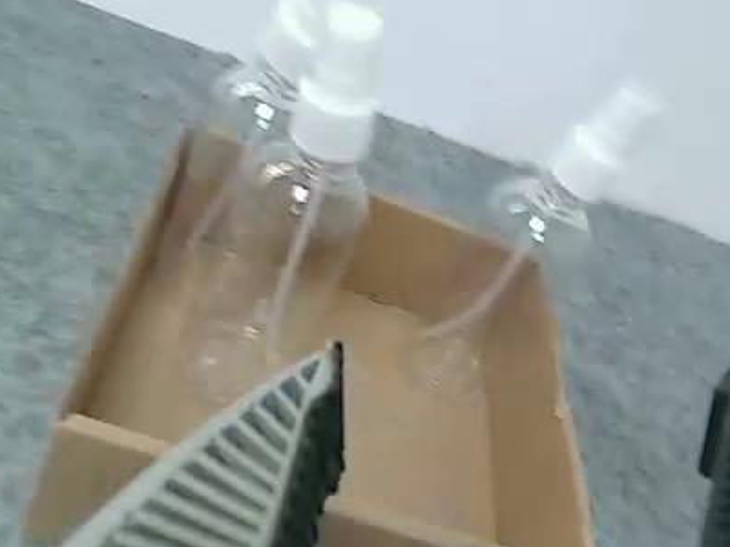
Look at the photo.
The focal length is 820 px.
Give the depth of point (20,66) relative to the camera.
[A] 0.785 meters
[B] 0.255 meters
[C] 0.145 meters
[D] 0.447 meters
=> [D] 0.447 meters
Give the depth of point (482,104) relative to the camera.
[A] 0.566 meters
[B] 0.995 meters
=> [A] 0.566 meters
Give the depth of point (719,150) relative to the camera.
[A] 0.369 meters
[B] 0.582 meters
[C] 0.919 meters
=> [B] 0.582 meters
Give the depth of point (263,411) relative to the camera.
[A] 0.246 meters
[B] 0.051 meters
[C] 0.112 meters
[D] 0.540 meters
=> [C] 0.112 meters
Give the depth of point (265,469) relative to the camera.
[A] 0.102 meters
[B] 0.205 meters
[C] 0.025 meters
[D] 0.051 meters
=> [A] 0.102 meters
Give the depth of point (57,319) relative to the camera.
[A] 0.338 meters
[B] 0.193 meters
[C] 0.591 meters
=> [A] 0.338 meters
